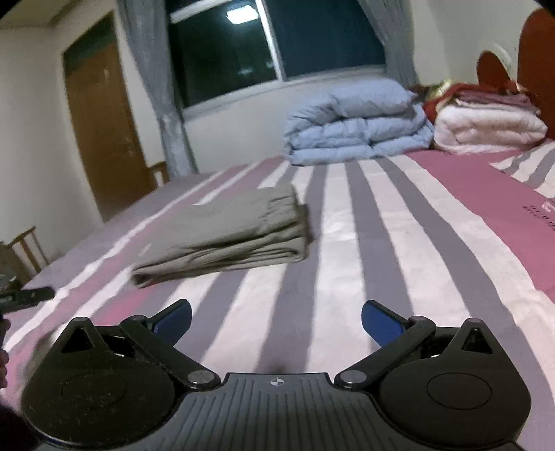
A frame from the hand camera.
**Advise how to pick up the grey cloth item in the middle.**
Pinch a folded edge and lift gently.

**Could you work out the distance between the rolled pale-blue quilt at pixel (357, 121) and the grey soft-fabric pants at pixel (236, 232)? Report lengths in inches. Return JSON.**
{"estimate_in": 26.3}

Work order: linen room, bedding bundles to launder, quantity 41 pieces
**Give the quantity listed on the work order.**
41 pieces

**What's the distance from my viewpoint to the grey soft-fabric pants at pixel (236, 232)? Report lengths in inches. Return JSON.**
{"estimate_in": 14.1}

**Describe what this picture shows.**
Two black gripper fingers face a wide striped surface like a bed, with a grey cloth item lying in the middle and bundled bedding at the back, near a curtained window.

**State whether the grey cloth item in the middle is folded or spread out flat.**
It is folded over on itself.

